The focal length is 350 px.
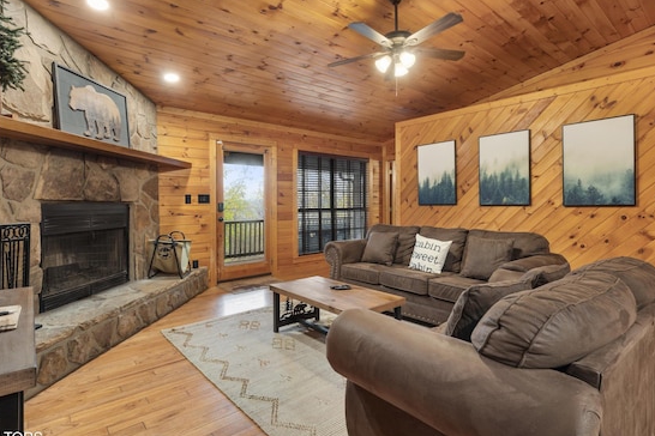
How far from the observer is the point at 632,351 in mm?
1103

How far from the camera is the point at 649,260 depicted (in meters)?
3.34

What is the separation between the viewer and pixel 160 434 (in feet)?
5.82

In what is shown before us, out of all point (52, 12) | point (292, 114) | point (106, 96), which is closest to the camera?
point (52, 12)

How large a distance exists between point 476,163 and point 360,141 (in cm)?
281

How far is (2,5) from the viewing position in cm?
214

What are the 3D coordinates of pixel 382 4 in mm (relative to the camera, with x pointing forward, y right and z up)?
(2877, 460, 1819)

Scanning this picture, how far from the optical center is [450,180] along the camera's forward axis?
14.9ft

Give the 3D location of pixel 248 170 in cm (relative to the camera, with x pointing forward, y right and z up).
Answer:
(742, -171, 104)

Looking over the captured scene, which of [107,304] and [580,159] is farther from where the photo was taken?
[580,159]

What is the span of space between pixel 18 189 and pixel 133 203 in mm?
1378

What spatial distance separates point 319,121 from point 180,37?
2866mm

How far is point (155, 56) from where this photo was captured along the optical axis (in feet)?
10.8

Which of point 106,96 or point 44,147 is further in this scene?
point 106,96

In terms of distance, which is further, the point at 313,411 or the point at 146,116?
the point at 146,116

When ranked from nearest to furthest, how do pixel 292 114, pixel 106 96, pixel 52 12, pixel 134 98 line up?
pixel 52 12 < pixel 106 96 < pixel 134 98 < pixel 292 114

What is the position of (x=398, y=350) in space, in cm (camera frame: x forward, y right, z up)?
(116, 23, -43)

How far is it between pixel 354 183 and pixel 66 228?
485 cm

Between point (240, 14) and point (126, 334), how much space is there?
9.44 ft

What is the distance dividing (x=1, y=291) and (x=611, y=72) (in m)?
6.05

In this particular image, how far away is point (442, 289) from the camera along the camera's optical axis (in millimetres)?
3083

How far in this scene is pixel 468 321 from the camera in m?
1.28

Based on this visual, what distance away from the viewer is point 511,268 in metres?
2.72
